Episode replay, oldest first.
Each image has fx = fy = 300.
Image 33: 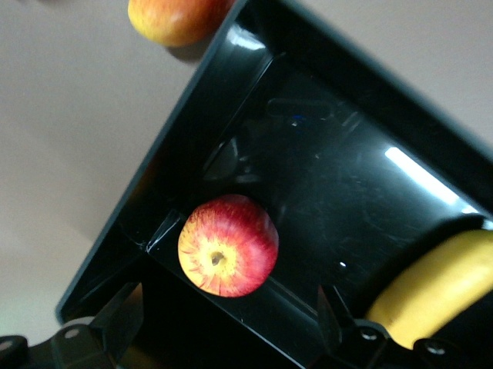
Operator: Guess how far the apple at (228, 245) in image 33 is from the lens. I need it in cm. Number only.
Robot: 19.8
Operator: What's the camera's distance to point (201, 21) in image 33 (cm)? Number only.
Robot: 19.2
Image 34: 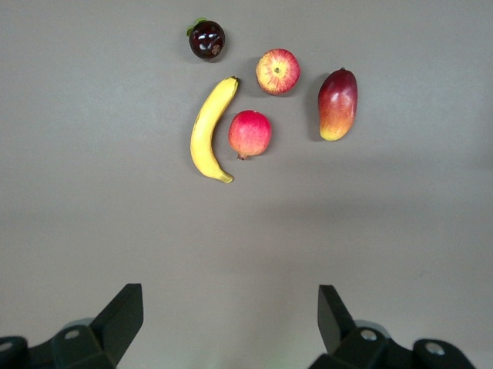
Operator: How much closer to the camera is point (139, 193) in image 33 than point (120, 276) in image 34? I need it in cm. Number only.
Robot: 44.4
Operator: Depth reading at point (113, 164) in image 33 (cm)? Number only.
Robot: 27.7
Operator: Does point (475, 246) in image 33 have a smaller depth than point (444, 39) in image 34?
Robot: Yes.
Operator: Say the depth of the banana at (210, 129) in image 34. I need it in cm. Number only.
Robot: 53.1
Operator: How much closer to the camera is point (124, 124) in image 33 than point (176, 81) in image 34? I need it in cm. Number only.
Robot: 28.1
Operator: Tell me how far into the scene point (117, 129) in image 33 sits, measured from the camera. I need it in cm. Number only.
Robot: 26.7
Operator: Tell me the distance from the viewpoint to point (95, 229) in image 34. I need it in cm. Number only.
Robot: 59.8
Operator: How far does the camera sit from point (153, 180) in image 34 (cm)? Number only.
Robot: 58.1
